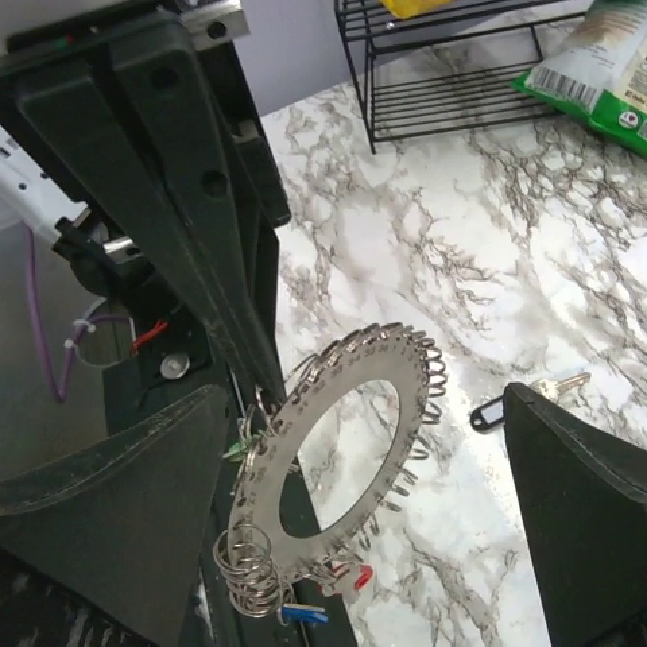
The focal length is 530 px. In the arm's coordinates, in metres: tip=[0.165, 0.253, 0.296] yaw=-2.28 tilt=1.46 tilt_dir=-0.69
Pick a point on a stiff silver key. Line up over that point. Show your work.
Stiff silver key: pixel (551, 384)
Spot straight below the gripper: (445, 568)
Error right in the image: about 0.099 m
Error up in the image: about 0.136 m
Image right, in the arm's axes = (cos(yaw), sin(yaw)) = (cos(-2.28), sin(-2.28)) = (-0.651, -0.759)
Image up, in the arm's axes = (-sin(yaw), cos(yaw)) = (0.759, -0.651)
Move = error right * image right + error up * image up = 0.099 * (-0.651, -0.759) + 0.136 * (0.759, -0.651) = (0.039, -0.164) m
Goal = tip + move = (0.165, 0.253) + (0.039, -0.164) = (0.204, 0.089) m
Length of the move = sqrt(0.039^2 + (-0.164)^2) = 0.169 m
Lined up before moving (within 0.02 m)? 0.169 >= 0.02, so no
